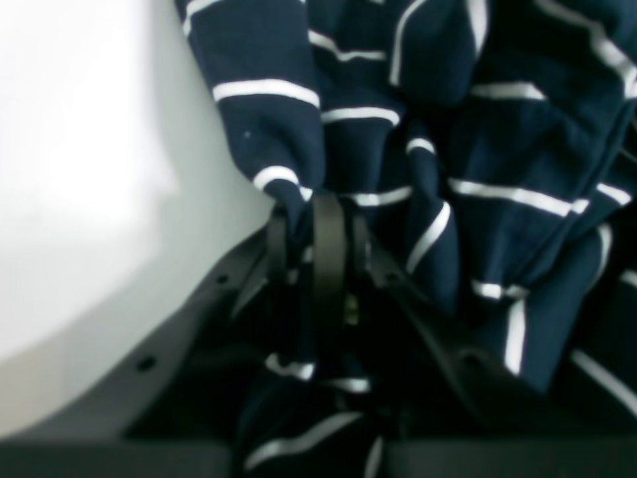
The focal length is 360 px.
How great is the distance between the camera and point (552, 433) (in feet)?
0.168

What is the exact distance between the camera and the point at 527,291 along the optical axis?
11.0 centimetres

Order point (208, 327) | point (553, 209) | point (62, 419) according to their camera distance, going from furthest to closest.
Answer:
point (553, 209) > point (208, 327) > point (62, 419)

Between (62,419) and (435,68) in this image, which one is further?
(435,68)

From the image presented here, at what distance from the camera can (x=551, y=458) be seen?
0.042 m

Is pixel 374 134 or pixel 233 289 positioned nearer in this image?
pixel 233 289

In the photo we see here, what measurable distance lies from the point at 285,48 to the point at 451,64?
1.93 inches

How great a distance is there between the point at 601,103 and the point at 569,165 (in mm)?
18

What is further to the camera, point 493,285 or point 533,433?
point 493,285

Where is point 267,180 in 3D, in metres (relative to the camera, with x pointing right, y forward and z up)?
(-0.014, 0.098, 0.016)

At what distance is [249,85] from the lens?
102 millimetres

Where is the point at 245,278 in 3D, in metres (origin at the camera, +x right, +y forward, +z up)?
(-0.018, 0.087, -0.010)

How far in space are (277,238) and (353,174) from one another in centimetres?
3.8

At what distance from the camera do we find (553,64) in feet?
0.338

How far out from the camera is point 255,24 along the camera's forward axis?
10.2 cm

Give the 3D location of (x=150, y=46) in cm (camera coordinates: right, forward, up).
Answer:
(-5.8, 12.4, 6.7)

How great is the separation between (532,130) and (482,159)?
0.015m

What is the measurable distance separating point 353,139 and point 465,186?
37 mm

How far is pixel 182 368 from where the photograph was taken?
0.201 ft

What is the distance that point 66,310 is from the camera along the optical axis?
0.119 metres

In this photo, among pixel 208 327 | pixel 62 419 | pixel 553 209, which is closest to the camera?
pixel 62 419

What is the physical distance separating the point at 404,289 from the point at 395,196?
40mm

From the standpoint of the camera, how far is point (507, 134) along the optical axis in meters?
0.107
